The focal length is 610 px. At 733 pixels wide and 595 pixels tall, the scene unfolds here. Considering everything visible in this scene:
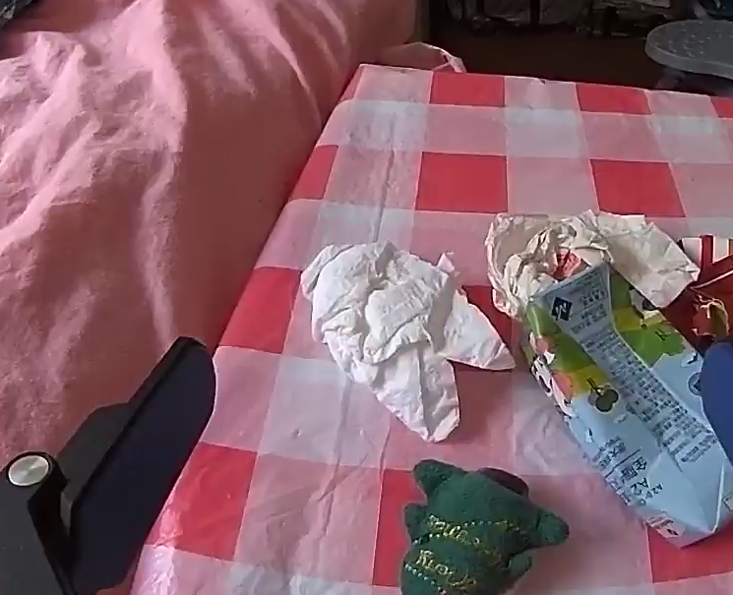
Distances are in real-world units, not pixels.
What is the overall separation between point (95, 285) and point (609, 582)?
0.901 feet

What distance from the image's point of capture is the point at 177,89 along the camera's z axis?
0.379m

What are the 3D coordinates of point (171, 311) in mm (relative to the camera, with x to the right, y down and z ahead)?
(-101, 10, 306)

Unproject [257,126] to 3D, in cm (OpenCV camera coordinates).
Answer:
(-7.6, -11.3, 39.5)

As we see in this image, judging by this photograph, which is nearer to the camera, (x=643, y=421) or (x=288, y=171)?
(x=643, y=421)

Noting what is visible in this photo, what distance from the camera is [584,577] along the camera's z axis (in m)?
0.219

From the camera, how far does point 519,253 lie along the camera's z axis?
1.000ft

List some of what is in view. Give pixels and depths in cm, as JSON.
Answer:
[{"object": "milk carton", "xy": [617, 400], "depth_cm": 22.4}, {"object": "crumpled paper wad", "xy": [582, 248], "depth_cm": 29.2}, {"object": "green plush toy", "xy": [474, 543], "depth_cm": 21.2}, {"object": "crumpled white tissue", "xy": [396, 327], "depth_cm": 27.9}]

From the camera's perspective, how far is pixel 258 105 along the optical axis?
403 mm

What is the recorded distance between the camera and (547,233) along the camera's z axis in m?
0.302

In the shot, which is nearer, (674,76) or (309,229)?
(309,229)

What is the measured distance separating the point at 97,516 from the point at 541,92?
1.410 feet

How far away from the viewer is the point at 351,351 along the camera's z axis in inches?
11.16

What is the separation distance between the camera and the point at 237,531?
24.4cm

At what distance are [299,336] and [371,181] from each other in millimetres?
123

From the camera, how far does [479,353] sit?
0.867 ft

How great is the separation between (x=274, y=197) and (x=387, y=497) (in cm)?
20.5

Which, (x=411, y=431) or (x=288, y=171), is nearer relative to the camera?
(x=411, y=431)
